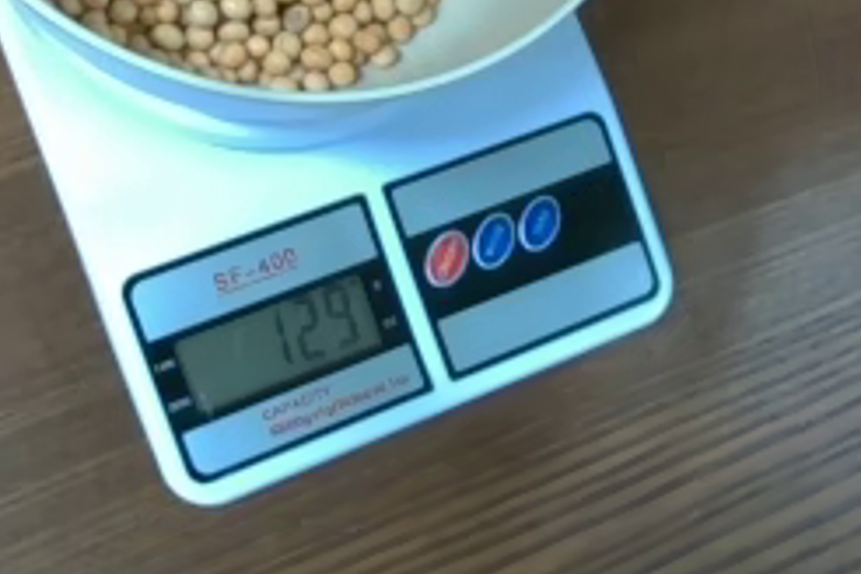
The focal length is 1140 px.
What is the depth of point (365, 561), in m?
0.306
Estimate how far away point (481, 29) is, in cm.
26.4
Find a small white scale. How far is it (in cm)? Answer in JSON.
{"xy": [344, 281], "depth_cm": 29.9}
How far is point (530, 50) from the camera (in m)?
0.315
